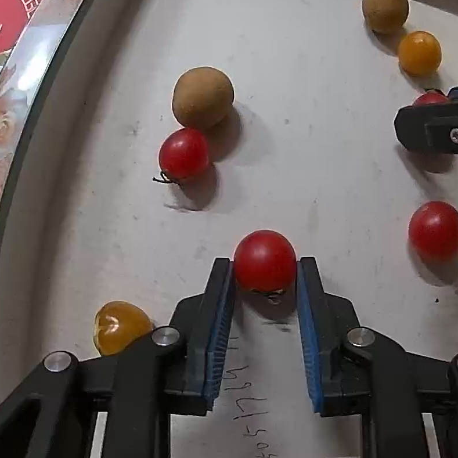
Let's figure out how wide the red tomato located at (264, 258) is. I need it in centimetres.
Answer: approx. 2.0 cm
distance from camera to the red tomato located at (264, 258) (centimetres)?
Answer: approx. 11.3 cm
